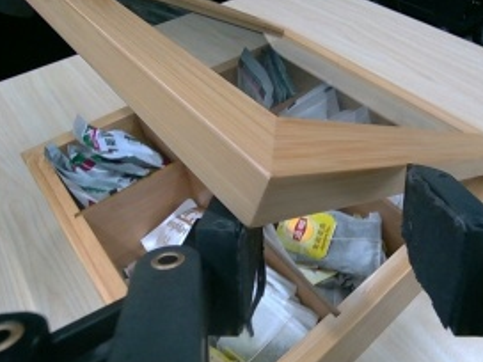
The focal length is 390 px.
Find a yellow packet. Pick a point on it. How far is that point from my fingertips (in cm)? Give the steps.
Where the fingertips would meet: pixel (329, 190), depth ≈ 11.2 cm
Yellow packet: pixel (306, 231), depth ≈ 22.7 cm
Forward = object depth - fingertip depth = 22.7 - 11.2 = 11.5 cm
Right of the fingertips ≈ -0.5 cm
Down from the fingertips ≈ 3.1 cm
Total distance = sqrt(forward^2 + right^2 + down^2) = sqrt(11.5^2 + (-0.5)^2 + 3.1^2) = 11.9 cm
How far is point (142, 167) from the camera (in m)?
0.242
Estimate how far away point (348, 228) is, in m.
0.228
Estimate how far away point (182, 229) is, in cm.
23.5
